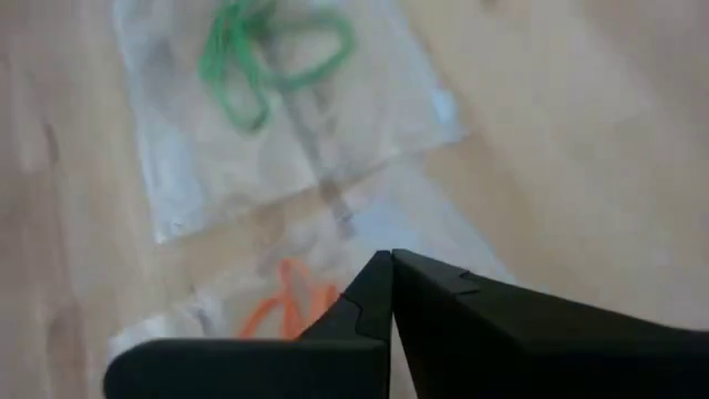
- Quick one: depth of pixel [650, 295] (inches)? Tell me briefly.
- 5.9 in from the camera.
- For the log: distance between pixel [92, 231] and pixel [264, 73] (inches)? Tell me briefly.
- approx 4.5 in
- How much distance separates the camera from pixel [492, 170] (inches)? Tell me briefly.
- Approximately 6.7 in.
